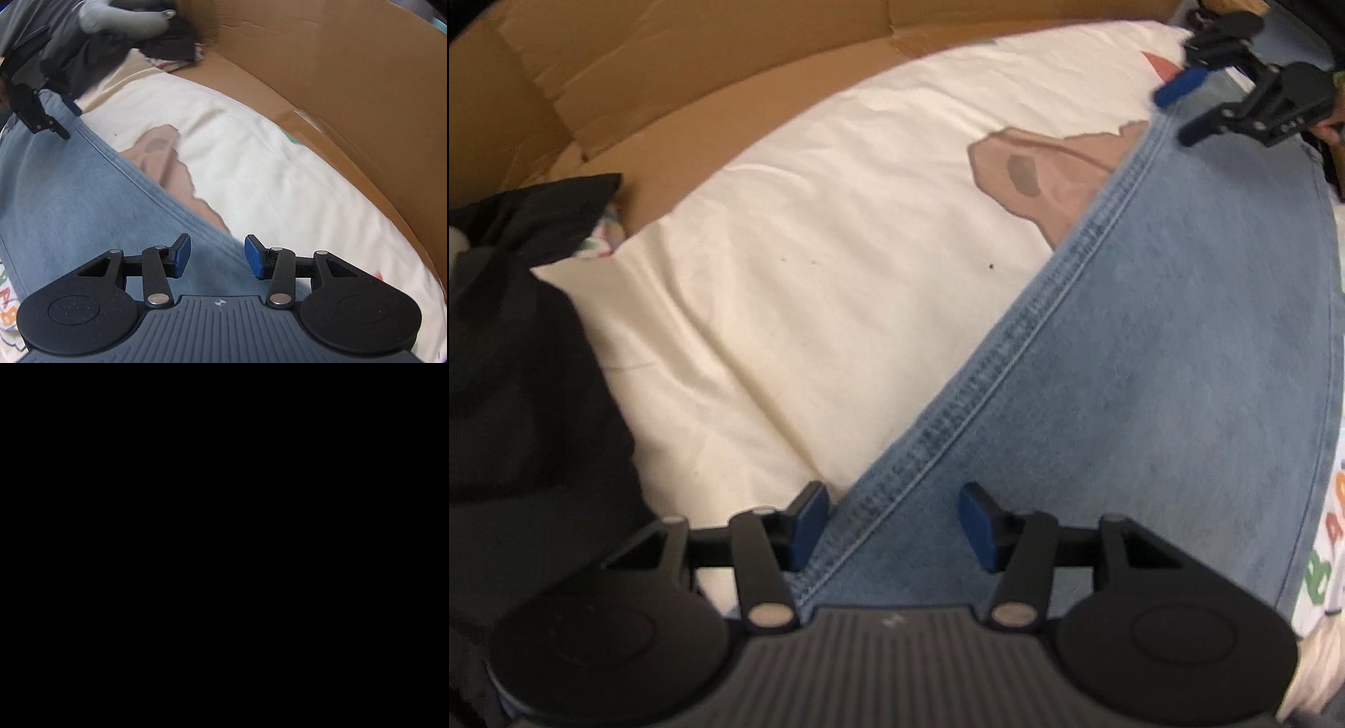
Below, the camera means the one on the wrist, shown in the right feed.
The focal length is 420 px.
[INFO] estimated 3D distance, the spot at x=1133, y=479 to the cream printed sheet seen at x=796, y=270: 16.8 centimetres.
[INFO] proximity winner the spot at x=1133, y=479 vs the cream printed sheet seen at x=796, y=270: The spot at x=1133, y=479.
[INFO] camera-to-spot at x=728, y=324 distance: 16.2 centimetres.
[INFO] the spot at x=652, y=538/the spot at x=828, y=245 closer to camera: The spot at x=652, y=538.
